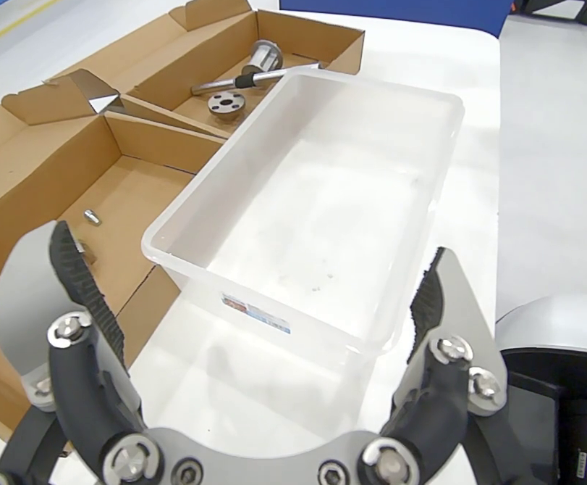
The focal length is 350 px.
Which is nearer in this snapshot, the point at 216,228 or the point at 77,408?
the point at 77,408

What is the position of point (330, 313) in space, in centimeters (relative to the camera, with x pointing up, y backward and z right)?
(-6.5, -32.7, 3.4)

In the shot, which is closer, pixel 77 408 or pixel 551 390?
pixel 77 408

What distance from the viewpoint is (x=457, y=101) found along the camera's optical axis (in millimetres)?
372

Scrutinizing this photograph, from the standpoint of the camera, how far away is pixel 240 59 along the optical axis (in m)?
0.592

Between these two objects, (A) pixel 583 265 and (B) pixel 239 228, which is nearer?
(B) pixel 239 228

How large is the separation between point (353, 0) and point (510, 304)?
0.956 meters

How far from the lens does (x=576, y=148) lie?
136.5 centimetres

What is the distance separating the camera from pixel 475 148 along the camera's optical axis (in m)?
0.462

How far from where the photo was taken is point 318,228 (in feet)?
1.274

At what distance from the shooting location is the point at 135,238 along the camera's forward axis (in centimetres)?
37.7

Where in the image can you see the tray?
[212,272]

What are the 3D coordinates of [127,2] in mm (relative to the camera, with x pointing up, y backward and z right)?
(1782, -2352, -1221)

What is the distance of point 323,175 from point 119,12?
8.746 feet

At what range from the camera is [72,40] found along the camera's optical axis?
78.67 inches

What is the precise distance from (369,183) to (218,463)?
39.7 centimetres

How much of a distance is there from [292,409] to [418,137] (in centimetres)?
33.4

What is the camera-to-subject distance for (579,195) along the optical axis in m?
1.228
